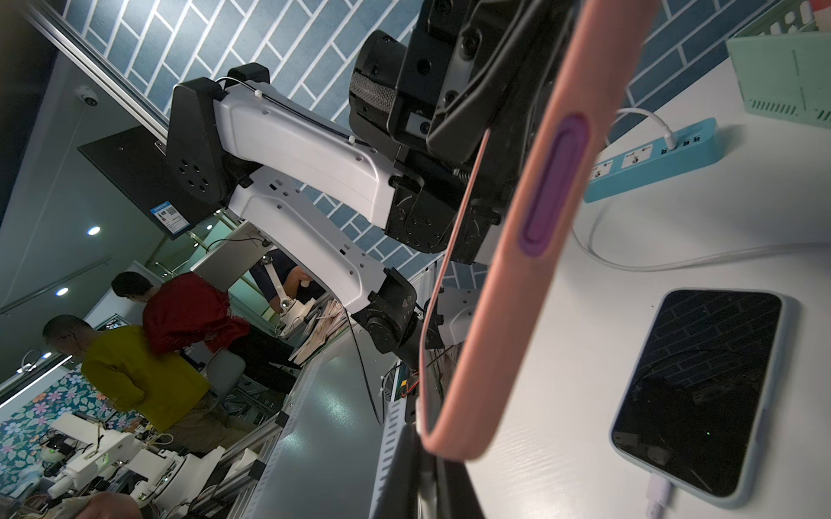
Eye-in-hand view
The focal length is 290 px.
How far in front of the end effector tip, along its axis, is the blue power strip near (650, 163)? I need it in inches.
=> around 12.9 inches
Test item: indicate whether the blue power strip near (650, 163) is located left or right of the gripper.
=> right
